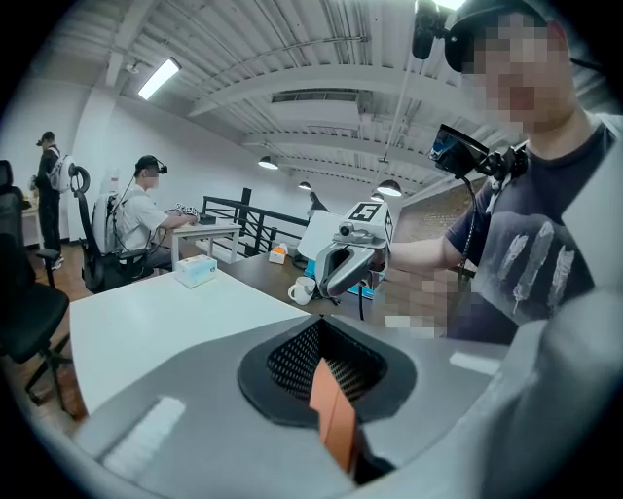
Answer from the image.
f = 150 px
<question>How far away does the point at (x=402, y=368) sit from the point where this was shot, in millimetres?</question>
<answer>46</answer>
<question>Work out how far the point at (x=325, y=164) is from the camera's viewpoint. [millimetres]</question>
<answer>4314</answer>
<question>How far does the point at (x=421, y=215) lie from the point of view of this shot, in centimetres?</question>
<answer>329.1</answer>
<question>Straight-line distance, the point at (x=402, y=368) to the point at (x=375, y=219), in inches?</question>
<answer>8.5</answer>
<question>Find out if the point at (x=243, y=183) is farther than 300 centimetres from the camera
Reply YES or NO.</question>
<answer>YES</answer>
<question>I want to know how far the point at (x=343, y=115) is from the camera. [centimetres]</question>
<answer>175.7</answer>
